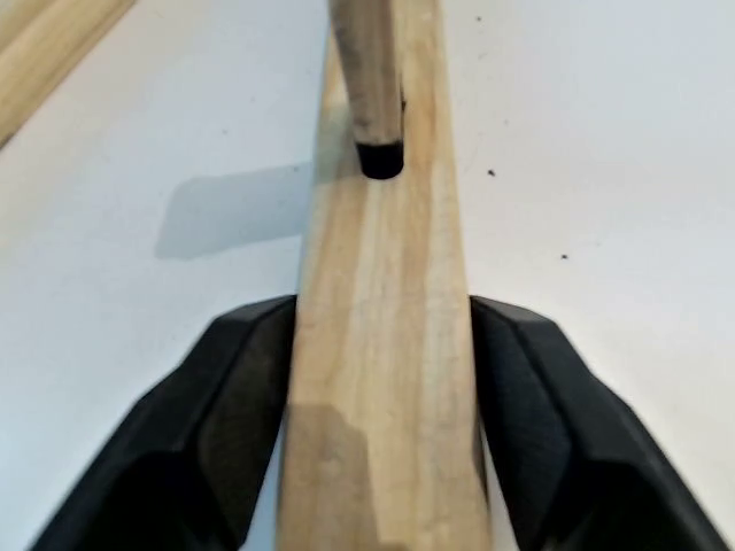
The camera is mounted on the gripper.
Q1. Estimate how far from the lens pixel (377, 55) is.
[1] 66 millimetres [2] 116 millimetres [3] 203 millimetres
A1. 1

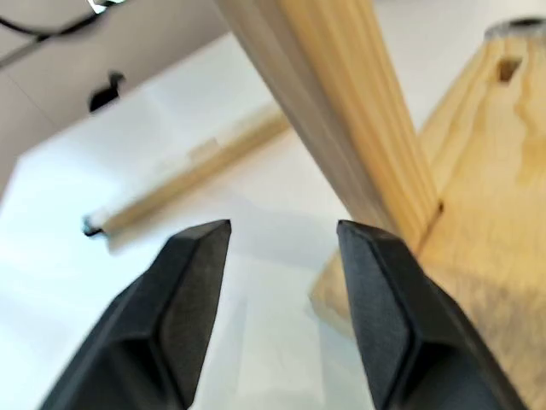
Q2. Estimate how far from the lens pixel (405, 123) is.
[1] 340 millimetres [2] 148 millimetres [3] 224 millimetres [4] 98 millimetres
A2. 4

